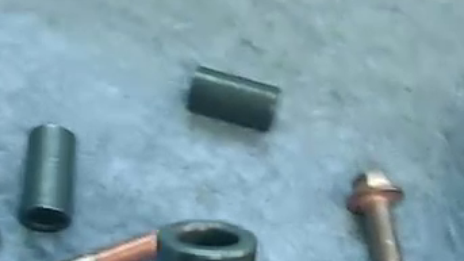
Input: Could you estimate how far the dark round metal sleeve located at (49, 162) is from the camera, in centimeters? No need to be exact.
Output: Maybe 21 centimeters.
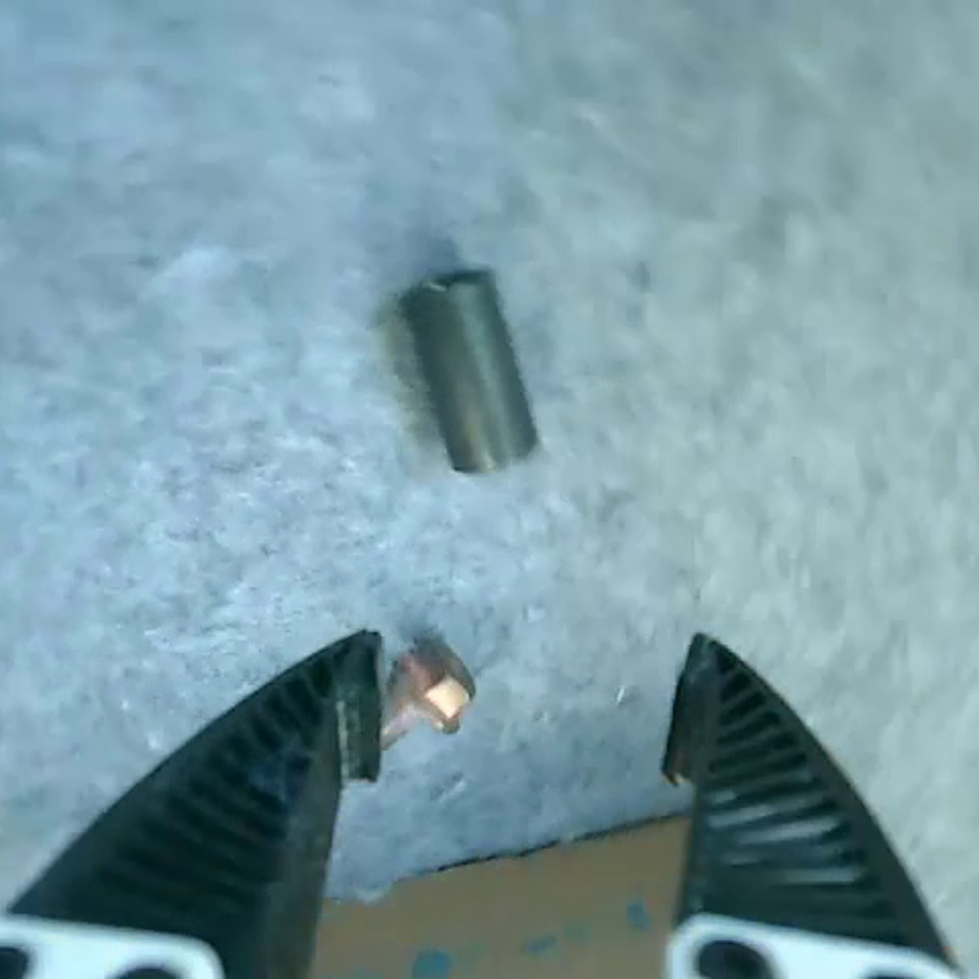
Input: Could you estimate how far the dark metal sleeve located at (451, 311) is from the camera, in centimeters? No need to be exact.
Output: Maybe 16 centimeters.
